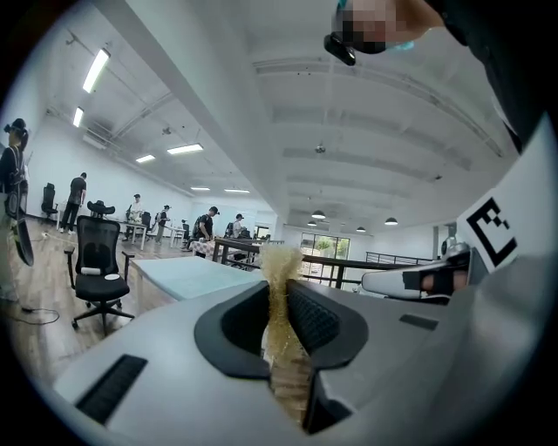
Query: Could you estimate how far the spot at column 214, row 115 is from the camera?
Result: The camera is 100.4 centimeters from the spot at column 214, row 115.
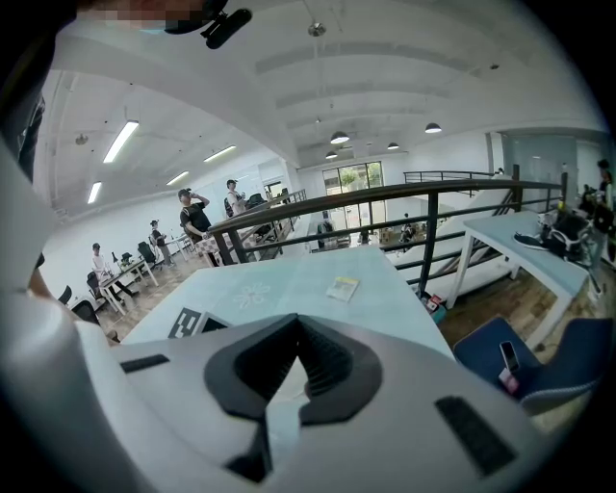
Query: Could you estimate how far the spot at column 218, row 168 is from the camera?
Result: The camera is 434.3 centimeters from the spot at column 218, row 168.
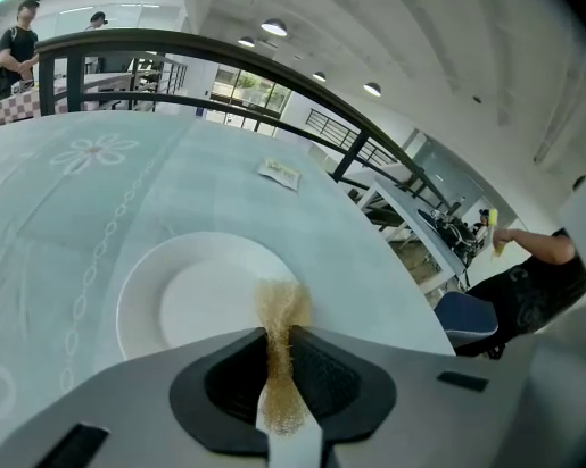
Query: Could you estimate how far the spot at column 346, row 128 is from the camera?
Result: The camera is 547.6 centimeters from the spot at column 346, row 128.
